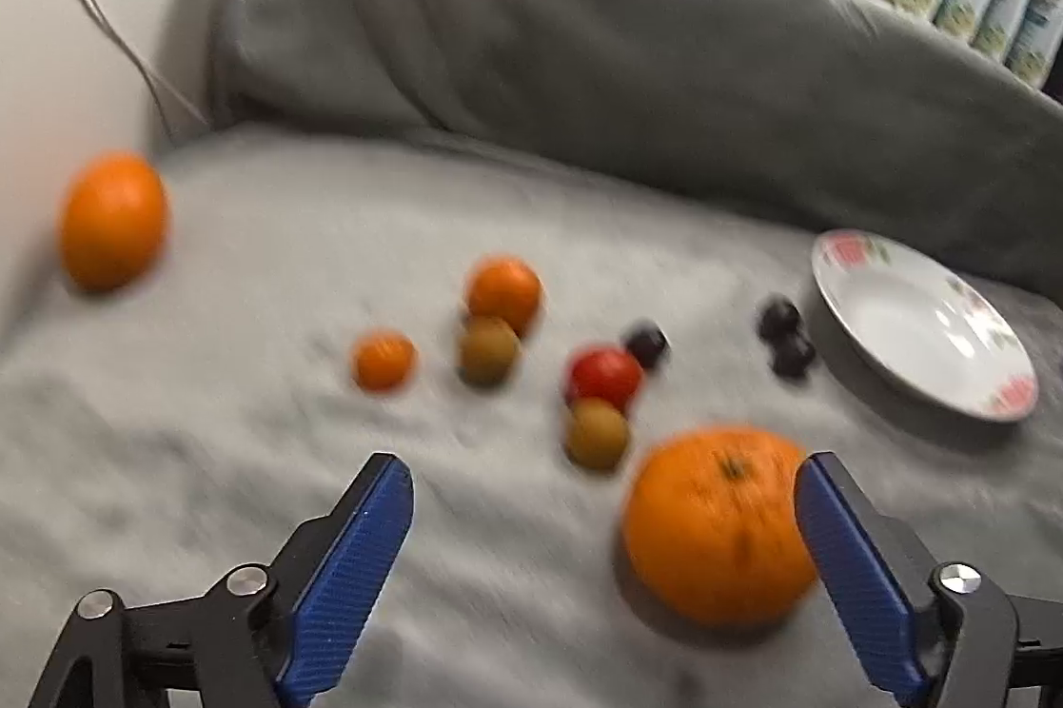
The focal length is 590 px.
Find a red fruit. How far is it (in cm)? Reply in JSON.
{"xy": [605, 375], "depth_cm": 23.8}
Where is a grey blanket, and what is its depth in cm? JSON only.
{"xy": [445, 622], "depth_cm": 15.8}
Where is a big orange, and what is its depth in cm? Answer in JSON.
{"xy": [716, 522], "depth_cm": 16.0}
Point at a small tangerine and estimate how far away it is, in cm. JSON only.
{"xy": [383, 360], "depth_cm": 22.2}
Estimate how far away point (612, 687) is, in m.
0.15
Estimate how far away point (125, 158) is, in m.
0.22
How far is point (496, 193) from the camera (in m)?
0.37
